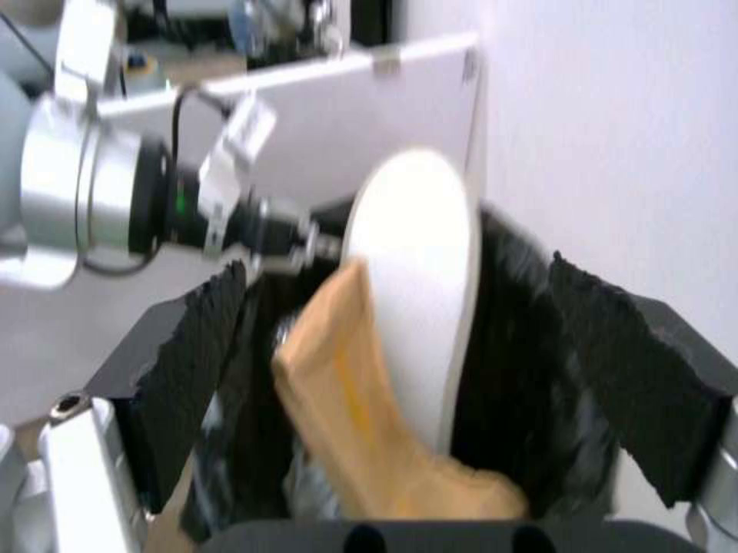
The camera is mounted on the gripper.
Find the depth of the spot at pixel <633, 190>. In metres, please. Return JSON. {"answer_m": 0.414}
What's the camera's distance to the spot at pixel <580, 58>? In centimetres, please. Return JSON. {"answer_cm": 44.9}
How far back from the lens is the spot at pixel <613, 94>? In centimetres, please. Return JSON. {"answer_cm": 41.5}
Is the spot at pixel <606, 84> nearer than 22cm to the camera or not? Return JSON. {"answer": false}
